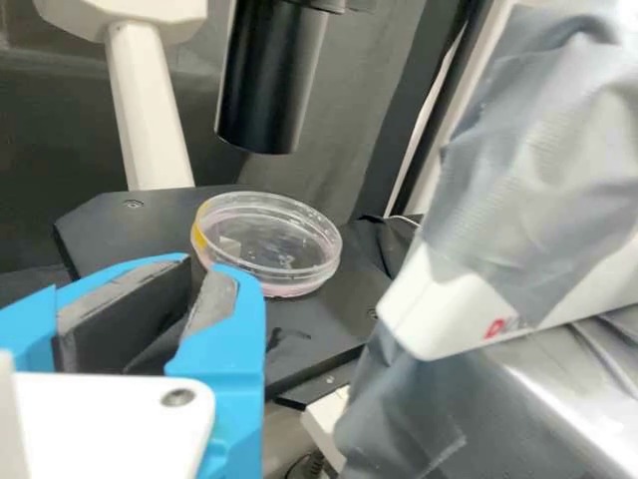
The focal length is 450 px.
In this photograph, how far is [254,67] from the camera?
0.219 meters

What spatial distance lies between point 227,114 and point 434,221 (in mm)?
162

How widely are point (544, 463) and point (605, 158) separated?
71mm

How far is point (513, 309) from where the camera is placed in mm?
110

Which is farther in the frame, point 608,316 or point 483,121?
point 608,316

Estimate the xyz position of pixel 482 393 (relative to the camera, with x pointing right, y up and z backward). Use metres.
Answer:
(0.042, -0.040, -0.116)

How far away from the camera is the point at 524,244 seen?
0.312 ft

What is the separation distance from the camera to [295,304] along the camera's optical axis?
10.06 inches

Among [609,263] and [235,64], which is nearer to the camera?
[609,263]

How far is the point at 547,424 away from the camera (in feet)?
0.342

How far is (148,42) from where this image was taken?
1.255ft

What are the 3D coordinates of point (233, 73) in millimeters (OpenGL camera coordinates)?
(-43, 83, -226)

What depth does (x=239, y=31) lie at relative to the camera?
21.7cm

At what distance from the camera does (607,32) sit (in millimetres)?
81

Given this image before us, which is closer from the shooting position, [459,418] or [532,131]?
[532,131]

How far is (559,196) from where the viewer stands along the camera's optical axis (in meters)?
0.089

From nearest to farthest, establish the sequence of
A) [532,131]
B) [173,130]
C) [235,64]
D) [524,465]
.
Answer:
1. [532,131]
2. [524,465]
3. [235,64]
4. [173,130]

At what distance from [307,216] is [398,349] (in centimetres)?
18.3

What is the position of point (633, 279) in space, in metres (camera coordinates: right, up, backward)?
(0.097, -0.013, -0.139)

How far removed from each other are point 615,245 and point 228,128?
0.604ft

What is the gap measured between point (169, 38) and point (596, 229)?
41.3cm

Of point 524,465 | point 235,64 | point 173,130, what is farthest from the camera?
point 173,130

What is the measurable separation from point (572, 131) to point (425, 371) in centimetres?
7.5
